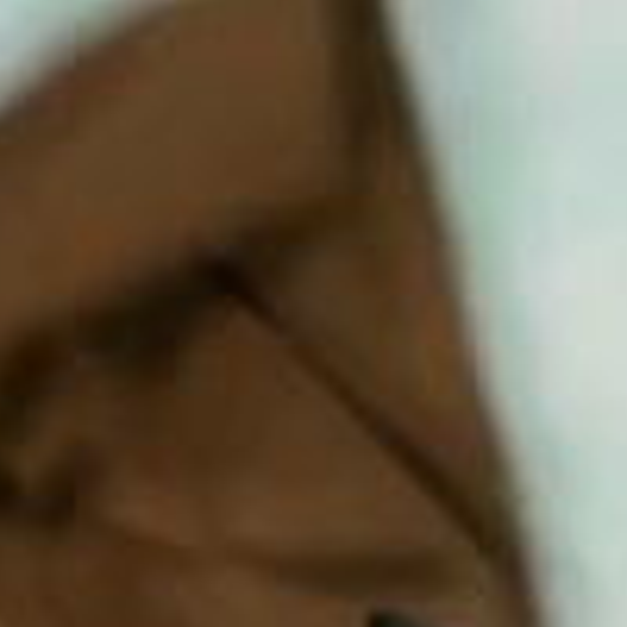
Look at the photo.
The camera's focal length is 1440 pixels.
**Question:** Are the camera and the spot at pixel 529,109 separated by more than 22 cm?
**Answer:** Yes.

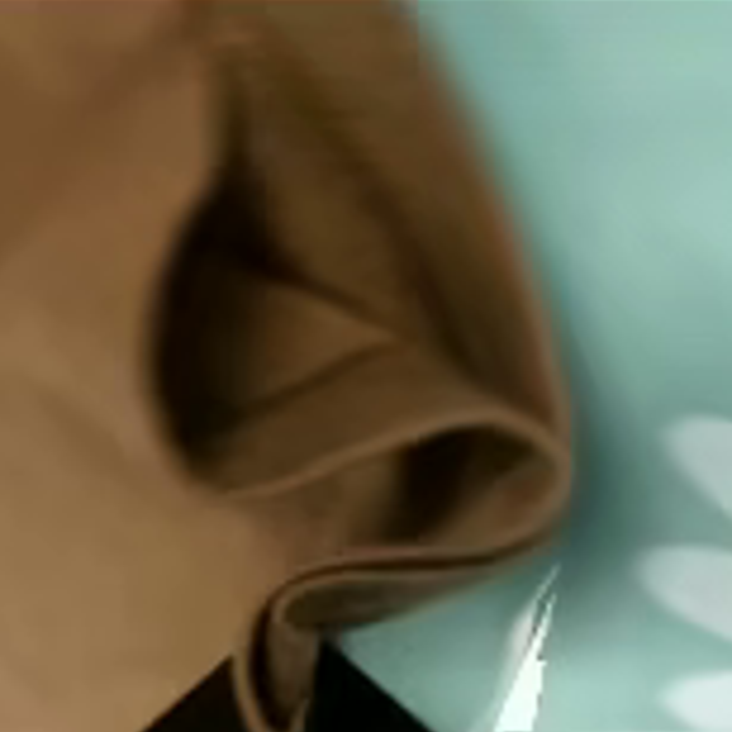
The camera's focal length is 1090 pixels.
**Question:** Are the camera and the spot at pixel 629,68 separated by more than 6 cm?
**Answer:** Yes.

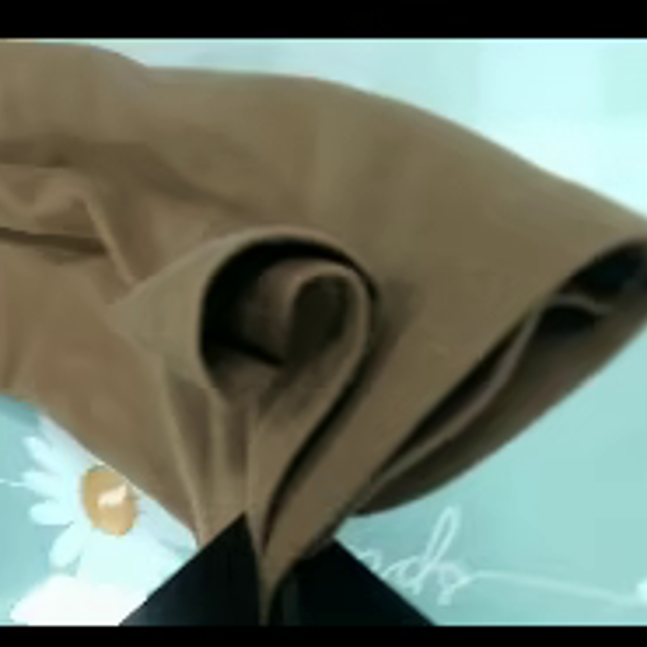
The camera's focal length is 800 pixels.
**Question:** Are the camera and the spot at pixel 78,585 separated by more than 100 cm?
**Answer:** No.

